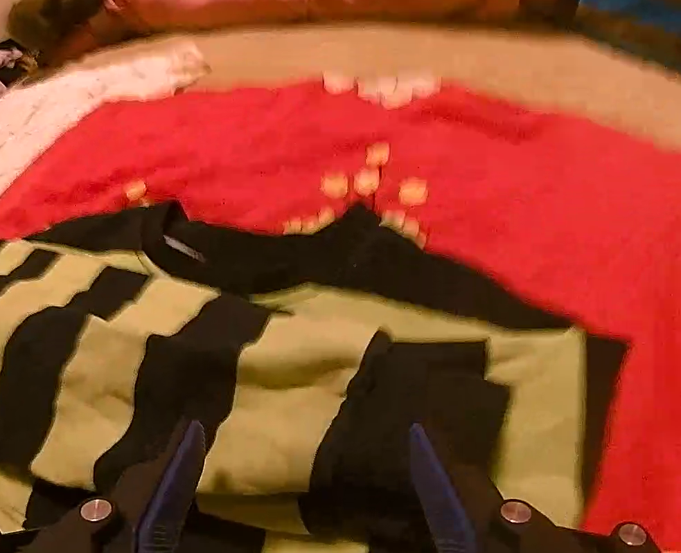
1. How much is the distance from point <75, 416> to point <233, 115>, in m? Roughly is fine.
It's about 0.29 metres.
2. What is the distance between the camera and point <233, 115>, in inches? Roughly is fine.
Close to 14 inches.
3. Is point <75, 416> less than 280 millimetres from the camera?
yes
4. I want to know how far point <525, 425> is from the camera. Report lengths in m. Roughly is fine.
Somewhere near 0.16 metres.
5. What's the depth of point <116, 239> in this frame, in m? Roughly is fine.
Roughly 0.26 metres.
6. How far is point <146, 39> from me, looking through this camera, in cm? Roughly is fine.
About 73 centimetres from the camera.
